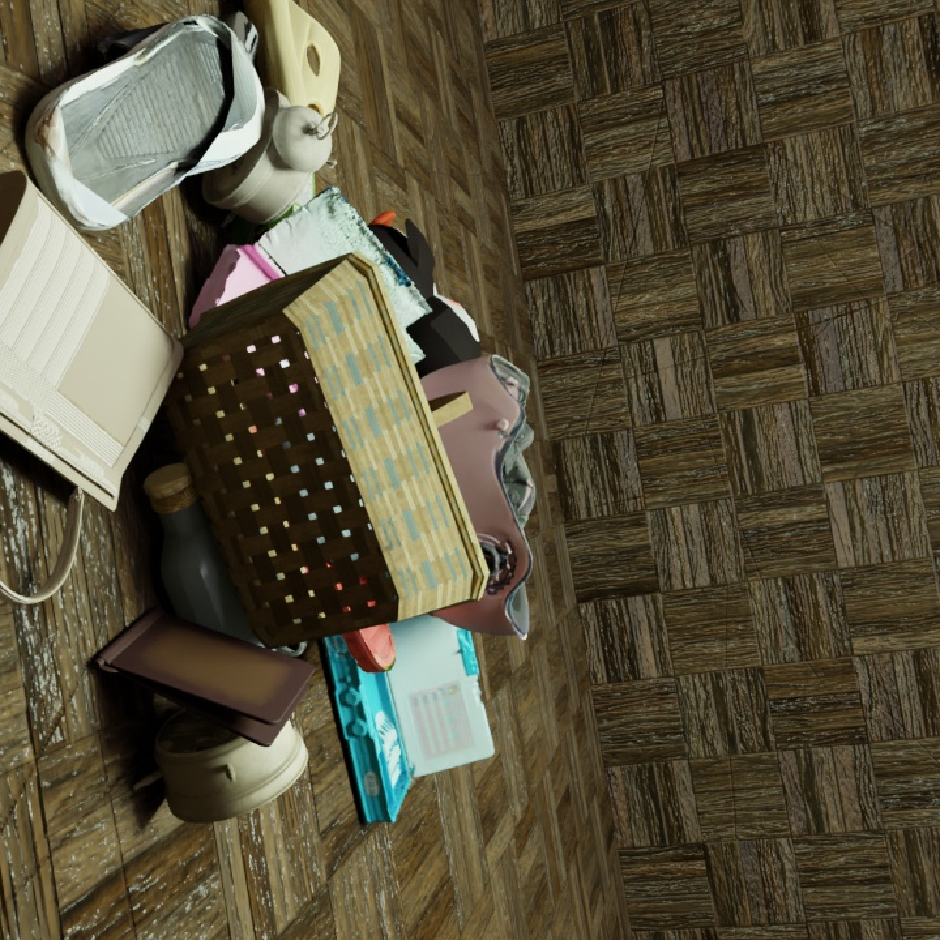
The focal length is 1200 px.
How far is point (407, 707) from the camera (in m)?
1.105
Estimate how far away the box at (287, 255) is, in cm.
100.5
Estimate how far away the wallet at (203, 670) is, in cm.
73.0
